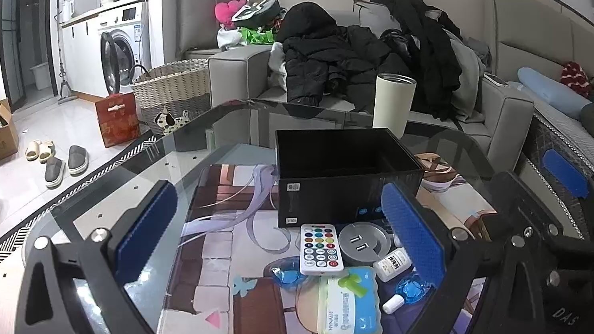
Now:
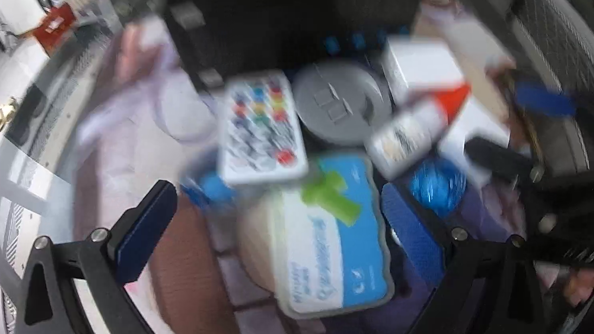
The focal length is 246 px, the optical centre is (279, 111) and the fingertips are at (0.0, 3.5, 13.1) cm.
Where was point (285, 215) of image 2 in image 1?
[328, 290]
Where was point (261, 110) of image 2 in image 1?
[320, 241]
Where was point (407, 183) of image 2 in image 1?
[395, 284]
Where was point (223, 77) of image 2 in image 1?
[299, 223]
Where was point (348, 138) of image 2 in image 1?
[365, 260]
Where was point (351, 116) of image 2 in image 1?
[367, 249]
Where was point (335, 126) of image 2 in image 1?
[358, 253]
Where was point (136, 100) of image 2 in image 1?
[233, 219]
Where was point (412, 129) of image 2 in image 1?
[400, 256]
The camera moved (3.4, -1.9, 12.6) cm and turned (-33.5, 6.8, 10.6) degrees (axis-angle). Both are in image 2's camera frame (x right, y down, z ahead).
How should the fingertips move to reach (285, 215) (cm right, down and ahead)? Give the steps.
Match in image 1: (328, 290)
Lens distortion: too large to triangulate
Depth by eye ~ 10.4 cm
Right of the camera ~ 0.2 cm
Down from the camera ~ 4.7 cm
Offset = (right, down, depth) - fingertips = (0.2, 4.7, 10.4) - (0.0, 3.5, 13.1) = (0.2, 1.2, -2.7) cm
Is that point where the fingertips would close? maybe
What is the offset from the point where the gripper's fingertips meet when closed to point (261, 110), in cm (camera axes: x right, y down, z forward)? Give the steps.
Match in image 1: (320, 241)
Lens distortion: too large to triangulate
Depth by eye ~ 14.0 cm
Right of the camera = (x - centre x) * depth / focal length = (261 - 279) * 14.0 / 246 = -1.0 cm
Down from the camera = (y - centre y) * depth / focal length = (110 - 111) * 14.0 / 246 = -0.1 cm
Offset = (right, down, depth) - fingertips = (-1.0, -0.1, 14.0) - (0.0, 3.5, 13.1) = (-1.0, -3.6, 0.9) cm
Is that point where the fingertips would close? no
